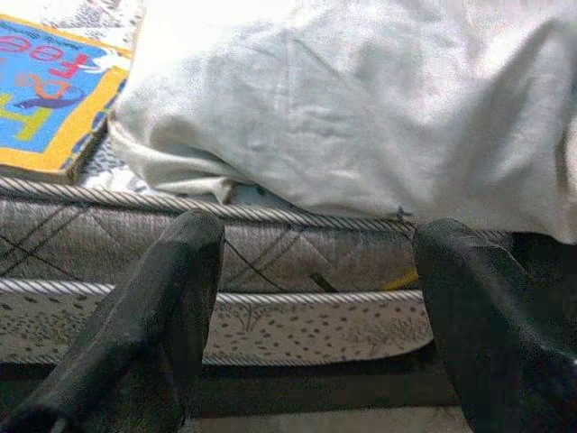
Q: Can you estimate how far the spot at <102, 190> is from the spot at <84, 150>? I need it in mm.
A: 44 mm
Q: please estimate depth for the spot at <151, 92>
I need it in mm.
A: 233 mm
Q: depth of the spot at <93, 212>
I need it in mm.
A: 240 mm
Q: The spot at <102, 190> is how far from the camera? I need it in mm.
A: 241 mm
Q: If you measured straight from the spot at <184, 416> to the spot at <150, 308> with a ruler, what would you get? I need it in mm.
A: 28 mm
Q: How much extra depth does the spot at <84, 150> have over the spot at <150, 308>? I need it in mm.
A: 202 mm
